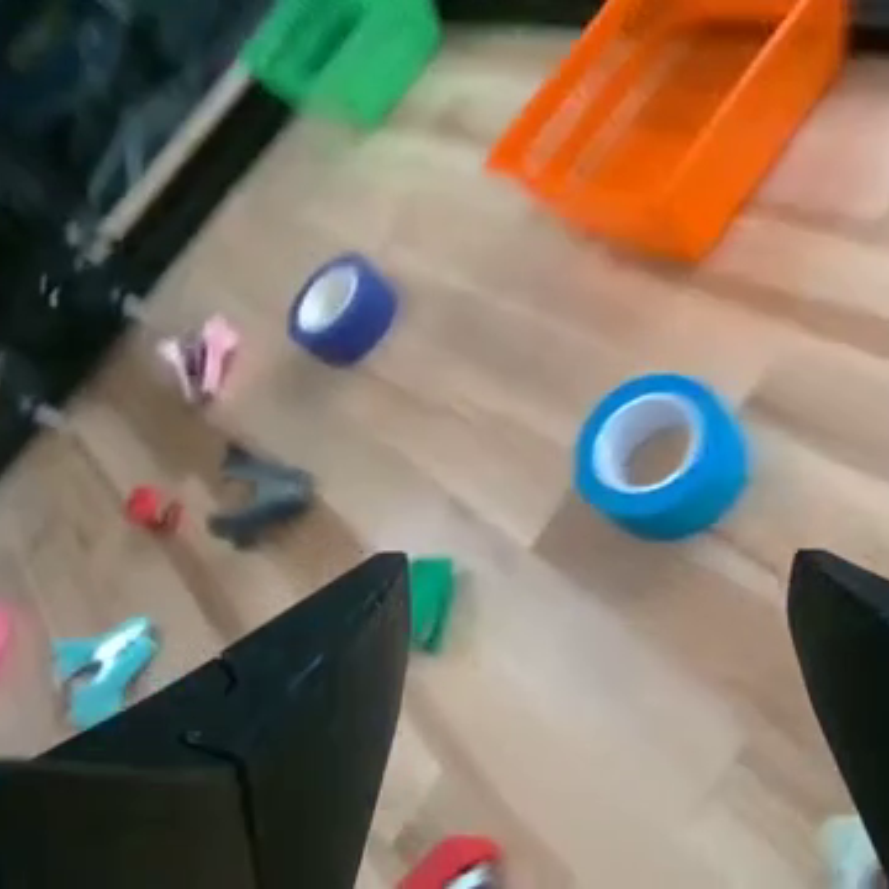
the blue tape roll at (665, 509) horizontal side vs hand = right
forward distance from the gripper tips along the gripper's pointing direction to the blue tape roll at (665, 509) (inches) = 6
